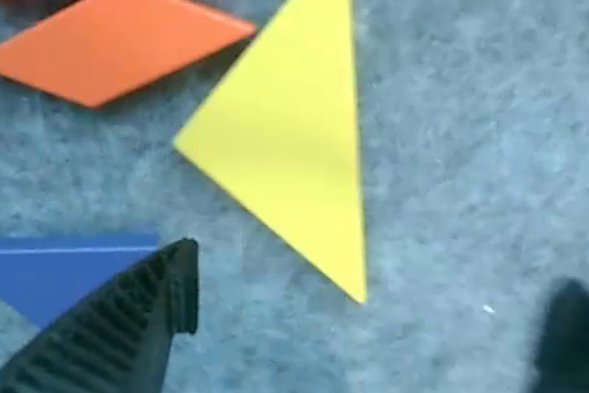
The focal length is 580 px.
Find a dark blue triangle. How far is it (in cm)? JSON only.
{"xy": [41, 276], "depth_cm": 16.9}
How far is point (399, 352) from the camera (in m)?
0.177
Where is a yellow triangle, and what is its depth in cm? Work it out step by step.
Location: (272, 135)
Opposite edges: (184, 128), (356, 119)
Apparent span = sqrt((356 - 184)^2 + (128 - 119)^2) = 172 px
Real span ≈ 4.5 cm
Distance = focal length * real span / apparent span = 580 * 4.5 / 172 = 15.2 cm
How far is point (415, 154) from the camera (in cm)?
16.0
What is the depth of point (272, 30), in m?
0.144
